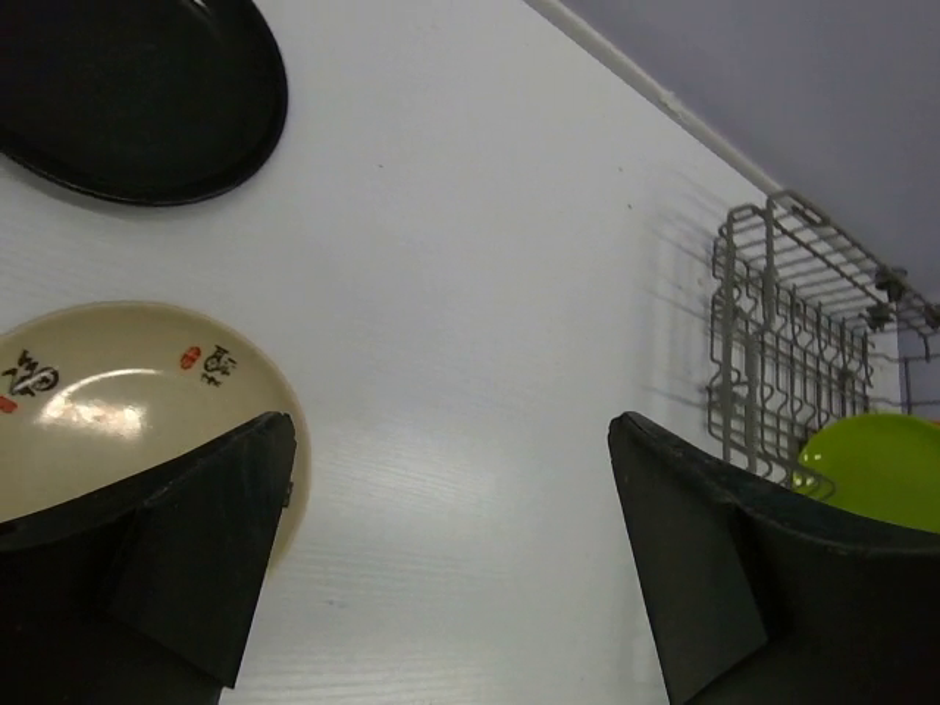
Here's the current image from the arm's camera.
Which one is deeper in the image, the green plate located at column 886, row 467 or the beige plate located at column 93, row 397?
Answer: green plate
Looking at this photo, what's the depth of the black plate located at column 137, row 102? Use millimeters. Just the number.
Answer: 276
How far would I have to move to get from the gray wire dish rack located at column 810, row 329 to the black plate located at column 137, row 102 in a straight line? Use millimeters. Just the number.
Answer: 655
